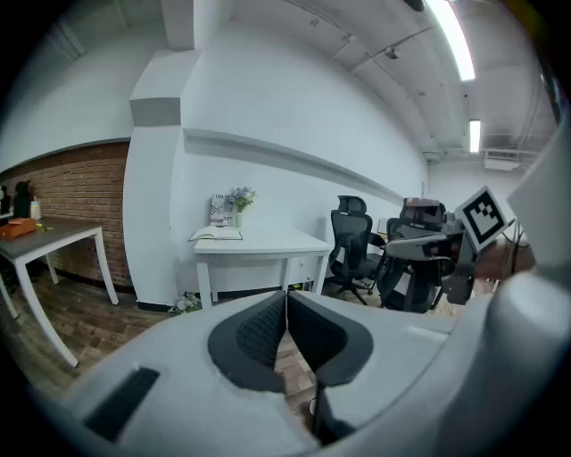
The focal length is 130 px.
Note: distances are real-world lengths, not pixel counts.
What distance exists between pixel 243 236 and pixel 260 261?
21.65 inches

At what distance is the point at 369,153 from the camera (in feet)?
4.938

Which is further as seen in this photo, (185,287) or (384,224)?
(384,224)

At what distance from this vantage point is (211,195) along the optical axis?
1.021 metres

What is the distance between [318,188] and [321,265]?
0.893 meters

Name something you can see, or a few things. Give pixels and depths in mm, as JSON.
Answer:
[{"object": "notebook", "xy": [216, 235], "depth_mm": 725}]

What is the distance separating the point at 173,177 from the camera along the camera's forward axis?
74.4 cm

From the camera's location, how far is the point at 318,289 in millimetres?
919

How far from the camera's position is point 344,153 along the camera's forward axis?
4.333 ft

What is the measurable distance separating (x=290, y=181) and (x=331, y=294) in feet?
4.577

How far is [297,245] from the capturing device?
2.514 feet

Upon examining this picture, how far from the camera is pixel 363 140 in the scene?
142.8cm

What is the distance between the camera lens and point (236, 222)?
3.455ft

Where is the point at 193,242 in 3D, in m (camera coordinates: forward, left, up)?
(1.014, 0.787, -0.135)

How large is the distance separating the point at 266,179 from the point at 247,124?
49.5 centimetres

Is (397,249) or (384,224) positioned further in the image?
(384,224)

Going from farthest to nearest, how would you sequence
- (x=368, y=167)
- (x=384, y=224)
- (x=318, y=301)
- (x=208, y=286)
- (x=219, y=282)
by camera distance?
(x=384, y=224), (x=368, y=167), (x=219, y=282), (x=208, y=286), (x=318, y=301)

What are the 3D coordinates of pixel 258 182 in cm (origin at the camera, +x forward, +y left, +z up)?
(116.5, 24.5, 39.7)
